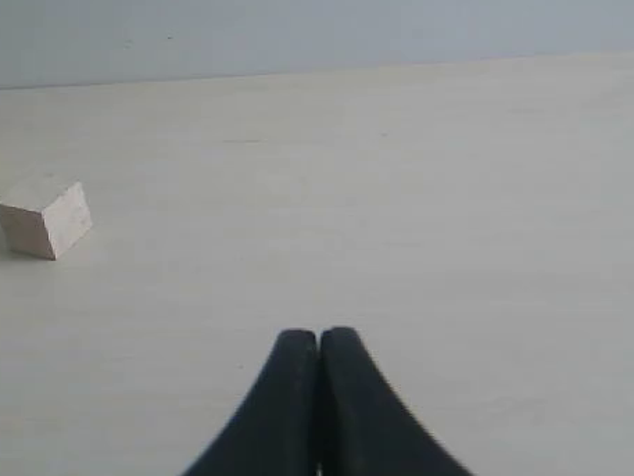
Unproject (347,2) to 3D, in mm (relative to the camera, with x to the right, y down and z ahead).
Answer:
(29, -226, 642)

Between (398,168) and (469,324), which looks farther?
(398,168)

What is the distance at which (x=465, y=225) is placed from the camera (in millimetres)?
462

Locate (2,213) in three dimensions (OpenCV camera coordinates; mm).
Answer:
(-201, -16, 436)

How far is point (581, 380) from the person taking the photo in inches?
13.91

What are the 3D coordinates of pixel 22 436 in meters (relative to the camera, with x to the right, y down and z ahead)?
(-0.141, 0.094, 0.336)

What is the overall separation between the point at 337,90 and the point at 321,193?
0.585 ft

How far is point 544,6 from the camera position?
652 mm

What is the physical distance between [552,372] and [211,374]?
175mm

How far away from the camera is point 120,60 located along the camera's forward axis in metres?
0.67

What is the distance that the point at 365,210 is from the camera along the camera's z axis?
47.9cm

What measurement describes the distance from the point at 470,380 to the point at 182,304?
0.17 meters

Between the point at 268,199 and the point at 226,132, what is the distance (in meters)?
0.11

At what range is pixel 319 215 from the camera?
1.562 feet

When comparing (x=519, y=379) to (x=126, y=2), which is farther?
(x=126, y=2)

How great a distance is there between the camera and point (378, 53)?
0.68 metres

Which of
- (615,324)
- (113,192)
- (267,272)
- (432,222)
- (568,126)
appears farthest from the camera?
(568,126)

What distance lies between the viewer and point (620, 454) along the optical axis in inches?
12.57

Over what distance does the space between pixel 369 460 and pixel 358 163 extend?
460 mm

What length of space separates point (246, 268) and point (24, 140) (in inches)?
10.47

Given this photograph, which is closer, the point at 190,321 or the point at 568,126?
the point at 190,321

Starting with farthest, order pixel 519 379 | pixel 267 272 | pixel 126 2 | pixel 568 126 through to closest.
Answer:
pixel 126 2 > pixel 568 126 > pixel 267 272 > pixel 519 379

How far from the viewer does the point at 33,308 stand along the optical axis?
0.41 m
